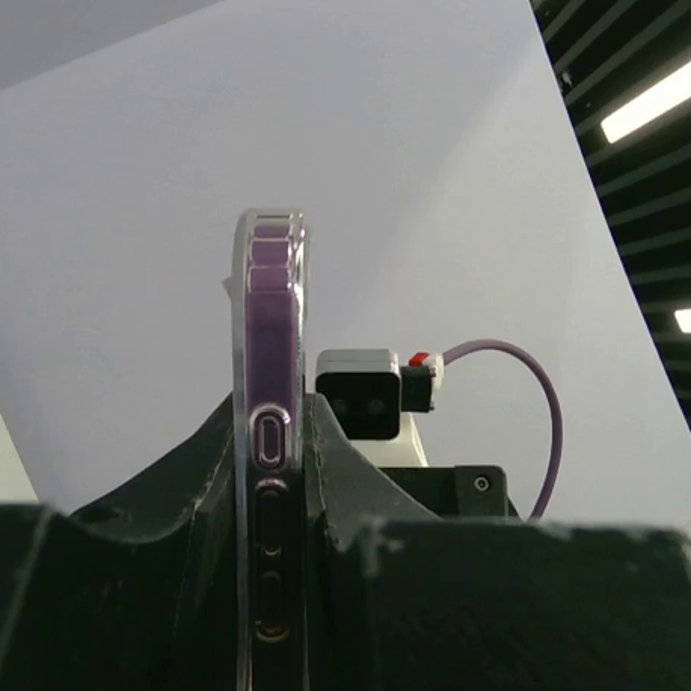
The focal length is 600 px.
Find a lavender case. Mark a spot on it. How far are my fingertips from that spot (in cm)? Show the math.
Where the fingertips would meet: at (280, 404), depth: about 14.9 cm
Lavender case: at (270, 237), depth: about 10.2 cm
Forward = object depth - fingertip depth = 10.2 - 14.9 = -4.7 cm
Right of the fingertips: about 0.0 cm
Down from the fingertips: about -3.4 cm
Distance = sqrt(forward^2 + right^2 + down^2) = sqrt((-4.7)^2 + 0.0^2 + (-3.4)^2) = 5.8 cm
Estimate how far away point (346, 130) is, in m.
0.88
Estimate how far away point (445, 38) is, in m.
0.89
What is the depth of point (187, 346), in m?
0.84
